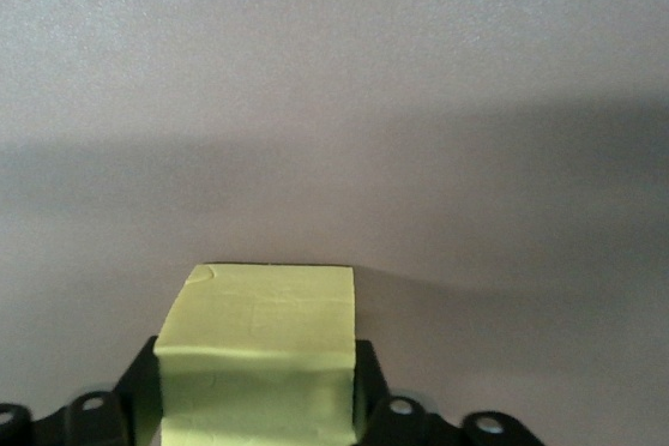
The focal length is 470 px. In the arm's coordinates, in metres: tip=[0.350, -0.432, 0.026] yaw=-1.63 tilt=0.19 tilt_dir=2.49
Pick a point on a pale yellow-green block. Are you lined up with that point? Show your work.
Pale yellow-green block: pixel (254, 347)
Going straight down, the gripper lands at: (259, 374)
Offset right in the image: about 0.003 m
Offset up in the image: about 0.024 m
Image right, in the arm's axes = (cos(yaw), sin(yaw)) = (cos(-1.63), sin(-1.63)) = (-0.059, -0.998)
Image up, in the arm's axes = (-sin(yaw), cos(yaw)) = (0.998, -0.059)
Move = offset right * image right + offset up * image up = 0.003 * (-0.059, -0.998) + 0.024 * (0.998, -0.059) = (0.024, -0.004) m
Target = tip + move = (0.350, -0.432) + (0.024, -0.004) = (0.374, -0.436) m
Distance to move = sqrt(0.024^2 + (-0.004)^2) = 0.024 m
Lined up (within 0.02 m)? 0.024 >= 0.02, so no
